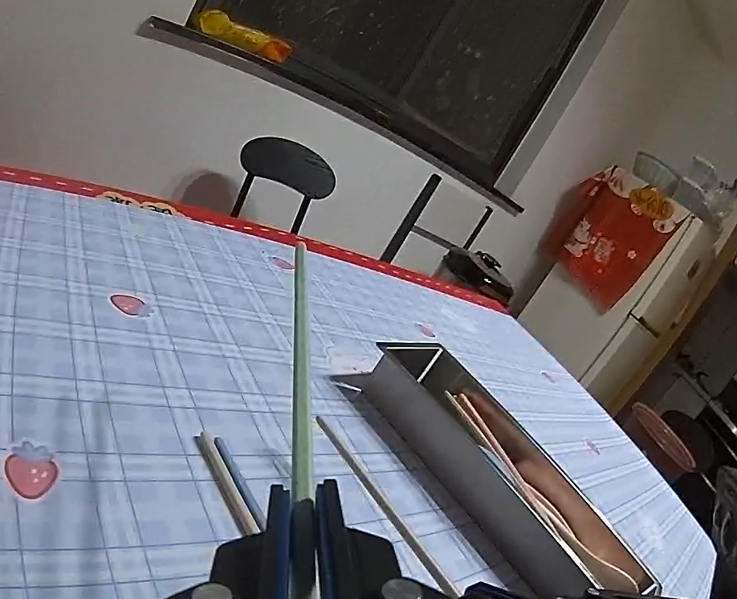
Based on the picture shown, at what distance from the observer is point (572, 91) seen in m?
1.818

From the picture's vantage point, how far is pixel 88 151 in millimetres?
1026

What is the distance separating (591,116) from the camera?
6.271 feet

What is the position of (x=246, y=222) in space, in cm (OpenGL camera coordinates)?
(-14.2, 9.3, -57.0)

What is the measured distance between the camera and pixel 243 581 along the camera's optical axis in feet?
0.250

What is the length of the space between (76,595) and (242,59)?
4.028ft

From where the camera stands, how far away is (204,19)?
1012 millimetres

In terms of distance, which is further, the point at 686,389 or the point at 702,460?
the point at 686,389

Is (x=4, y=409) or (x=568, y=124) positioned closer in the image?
(x=4, y=409)

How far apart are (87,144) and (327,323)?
0.937 m

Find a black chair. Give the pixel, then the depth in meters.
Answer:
(287, 173), 1.170 meters

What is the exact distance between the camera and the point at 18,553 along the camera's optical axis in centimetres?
12.8

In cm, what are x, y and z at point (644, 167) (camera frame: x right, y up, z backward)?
(122.8, 62.2, -190.1)

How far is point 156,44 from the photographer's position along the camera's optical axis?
38.73 inches

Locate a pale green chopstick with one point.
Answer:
[302, 378]

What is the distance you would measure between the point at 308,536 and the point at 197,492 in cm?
12.6

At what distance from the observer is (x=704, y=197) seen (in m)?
1.653

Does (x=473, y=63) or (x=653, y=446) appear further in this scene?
(x=473, y=63)

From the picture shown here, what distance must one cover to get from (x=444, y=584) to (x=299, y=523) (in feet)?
0.575
